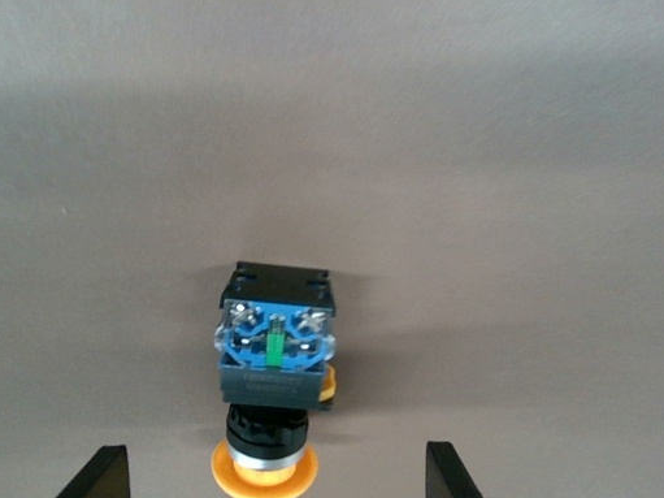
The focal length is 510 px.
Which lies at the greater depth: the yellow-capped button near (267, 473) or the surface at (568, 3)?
the yellow-capped button near (267, 473)
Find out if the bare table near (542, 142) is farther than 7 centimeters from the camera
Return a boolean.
true
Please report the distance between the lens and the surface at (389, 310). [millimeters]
roughly 181 millimeters
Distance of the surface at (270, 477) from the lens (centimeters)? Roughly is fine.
roughly 17 centimeters
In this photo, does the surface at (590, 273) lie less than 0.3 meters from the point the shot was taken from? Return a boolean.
true
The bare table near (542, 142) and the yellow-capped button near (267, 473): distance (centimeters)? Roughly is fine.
roughly 14 centimeters
